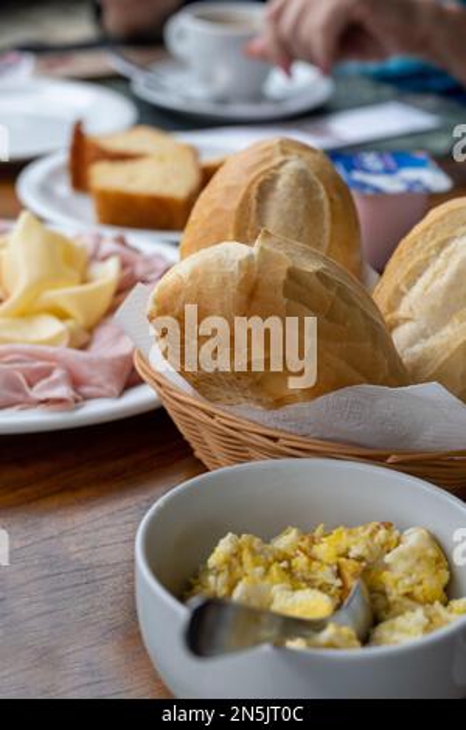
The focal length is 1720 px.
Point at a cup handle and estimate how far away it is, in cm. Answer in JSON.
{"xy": [177, 36], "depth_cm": 144.8}
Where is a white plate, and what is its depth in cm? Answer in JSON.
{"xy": [78, 205], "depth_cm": 119.6}
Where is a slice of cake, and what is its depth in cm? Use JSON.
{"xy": [112, 149], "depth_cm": 124.2}
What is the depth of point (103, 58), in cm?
154.9
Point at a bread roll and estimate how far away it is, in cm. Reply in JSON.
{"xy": [278, 297], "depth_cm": 77.3}
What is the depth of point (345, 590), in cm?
72.6
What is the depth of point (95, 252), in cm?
103.1
